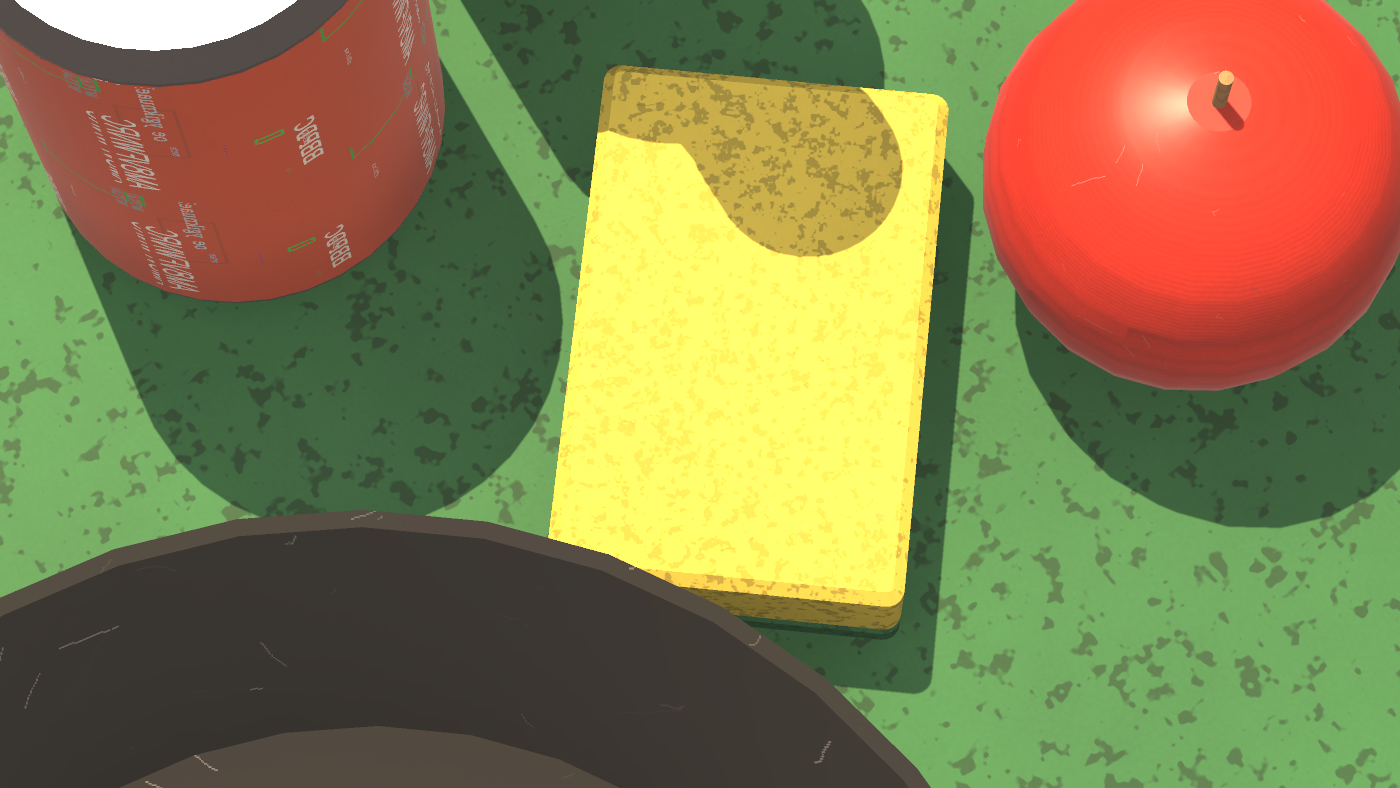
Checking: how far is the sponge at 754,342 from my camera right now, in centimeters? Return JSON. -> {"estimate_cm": 69}
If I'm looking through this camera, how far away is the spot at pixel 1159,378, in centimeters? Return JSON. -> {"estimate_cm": 68}
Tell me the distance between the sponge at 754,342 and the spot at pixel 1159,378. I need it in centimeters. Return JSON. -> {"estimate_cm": 7}
